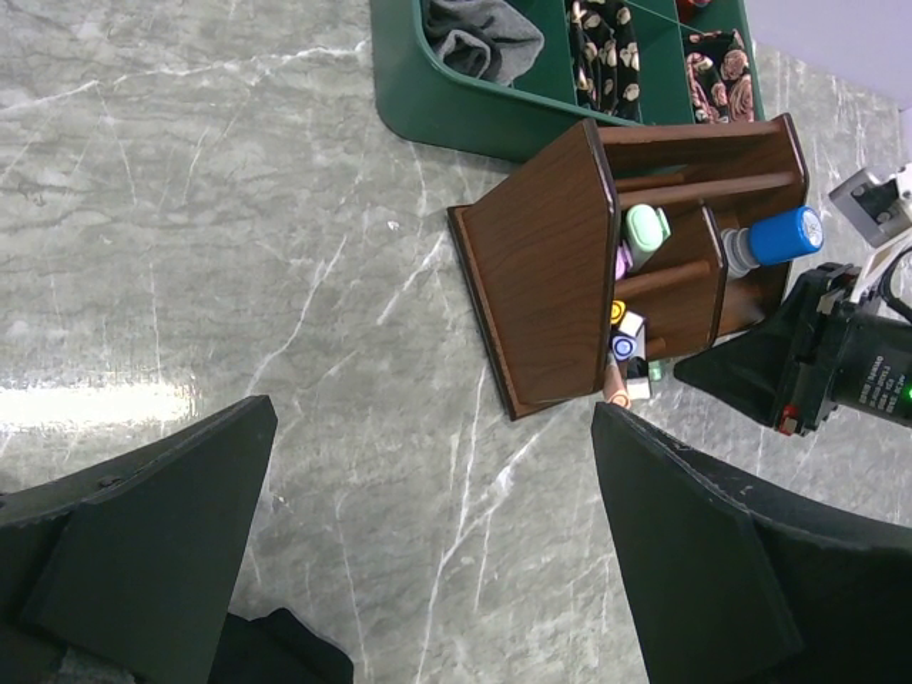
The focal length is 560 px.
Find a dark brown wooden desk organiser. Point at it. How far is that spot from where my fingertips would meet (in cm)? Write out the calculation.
Where the fingertips would meet: at (431, 412), depth ≈ 14.9 cm
Dark brown wooden desk organiser: at (536, 242), depth ≈ 31.2 cm
Ahead = object depth − fingertip depth = 31.2 − 14.9 = 16.3 cm
Right of the fingertips ≈ 5.2 cm
Down from the fingertips ≈ -7.5 cm
Straight-line distance = √(ahead² + right² + down²) = √(16.3² + 5.2² + (-7.5)²) = 18.7 cm
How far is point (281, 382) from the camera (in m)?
0.310
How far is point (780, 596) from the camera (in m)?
0.063
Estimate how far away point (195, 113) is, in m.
0.313
